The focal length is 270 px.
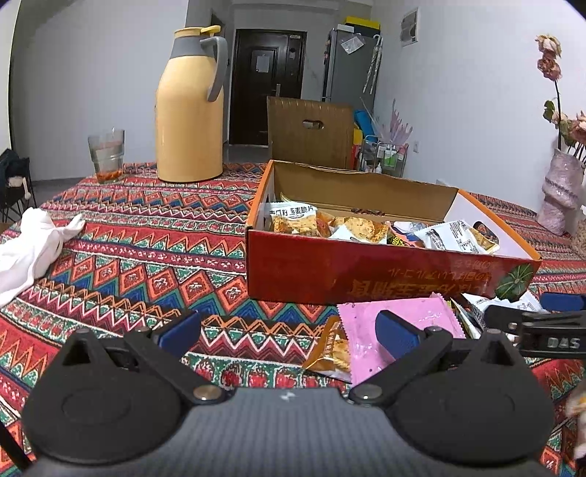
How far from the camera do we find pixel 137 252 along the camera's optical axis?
0.916 feet

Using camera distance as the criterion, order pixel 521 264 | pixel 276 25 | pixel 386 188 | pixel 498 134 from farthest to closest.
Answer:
pixel 276 25 > pixel 498 134 > pixel 386 188 > pixel 521 264

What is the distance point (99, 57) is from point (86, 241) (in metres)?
3.008

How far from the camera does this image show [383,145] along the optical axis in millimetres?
1870

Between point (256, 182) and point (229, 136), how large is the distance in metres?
4.413

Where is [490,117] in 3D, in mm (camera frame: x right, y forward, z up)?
(948, 921, 599)

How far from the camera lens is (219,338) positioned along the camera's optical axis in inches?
7.64

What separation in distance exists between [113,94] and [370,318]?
10.102ft

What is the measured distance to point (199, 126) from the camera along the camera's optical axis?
446 mm

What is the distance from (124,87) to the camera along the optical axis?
2043mm

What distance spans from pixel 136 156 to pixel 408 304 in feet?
9.754

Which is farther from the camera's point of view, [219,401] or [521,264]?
[521,264]

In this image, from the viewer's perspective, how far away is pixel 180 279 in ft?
0.820

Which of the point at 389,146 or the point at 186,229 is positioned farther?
the point at 389,146

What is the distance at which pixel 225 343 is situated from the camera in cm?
19.1

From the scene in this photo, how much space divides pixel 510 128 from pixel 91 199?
1.423 meters

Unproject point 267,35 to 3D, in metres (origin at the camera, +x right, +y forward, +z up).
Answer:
(-0.357, 3.542, 3.461)

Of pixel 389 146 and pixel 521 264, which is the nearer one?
pixel 521 264

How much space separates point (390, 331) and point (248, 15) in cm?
498.0

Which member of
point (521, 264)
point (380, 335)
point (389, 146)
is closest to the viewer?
point (380, 335)

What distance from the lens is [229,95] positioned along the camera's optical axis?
4.053 metres

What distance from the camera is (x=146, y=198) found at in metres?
0.411

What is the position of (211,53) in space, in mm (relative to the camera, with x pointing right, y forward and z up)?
(-141, 394, 348)
